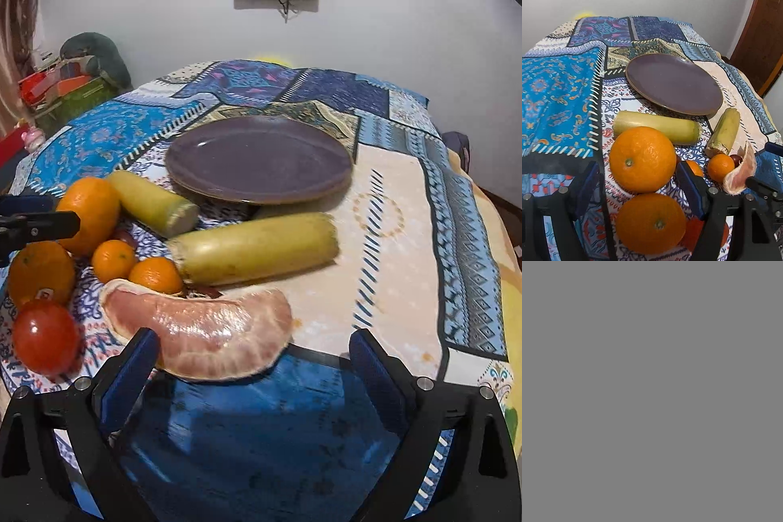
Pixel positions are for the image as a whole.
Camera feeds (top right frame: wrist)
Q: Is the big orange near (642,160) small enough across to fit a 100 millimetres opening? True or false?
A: true
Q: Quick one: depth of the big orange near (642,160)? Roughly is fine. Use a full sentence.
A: The z-distance from the camera to the big orange near (642,160) is 11 centimetres.
